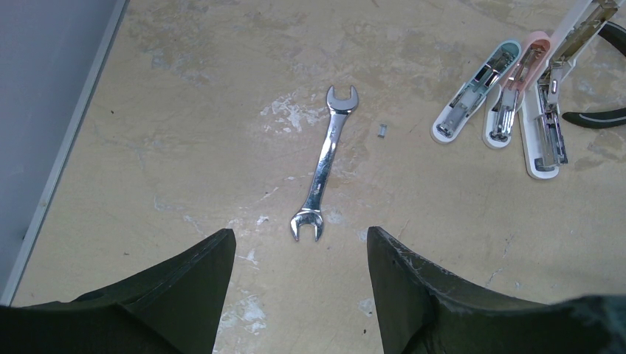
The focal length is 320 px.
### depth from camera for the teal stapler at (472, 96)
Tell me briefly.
The teal stapler at (472, 96) sits about 32.6cm away.

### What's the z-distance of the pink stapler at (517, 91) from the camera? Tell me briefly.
Approximately 32.4cm.

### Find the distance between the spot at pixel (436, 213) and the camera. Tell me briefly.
It's 32.4cm away.

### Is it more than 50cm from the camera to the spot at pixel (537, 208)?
no

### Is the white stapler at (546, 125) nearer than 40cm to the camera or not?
yes

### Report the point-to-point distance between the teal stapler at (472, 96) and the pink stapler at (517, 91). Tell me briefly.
I'd say 4.7cm.

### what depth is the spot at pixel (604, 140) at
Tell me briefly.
About 34.0cm from the camera.

